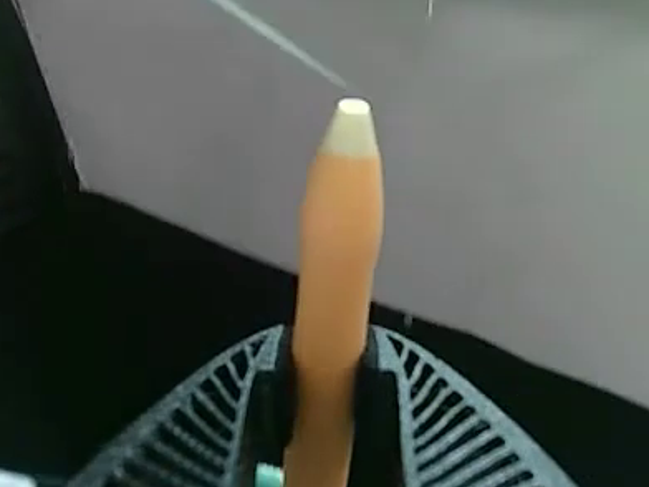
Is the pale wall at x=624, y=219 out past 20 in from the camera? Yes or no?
no
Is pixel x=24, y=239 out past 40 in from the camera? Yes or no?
no
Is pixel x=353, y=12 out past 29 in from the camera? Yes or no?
no
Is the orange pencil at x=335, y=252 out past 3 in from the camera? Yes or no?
yes
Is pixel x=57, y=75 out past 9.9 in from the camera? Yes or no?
yes
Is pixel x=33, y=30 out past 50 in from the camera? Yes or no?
no
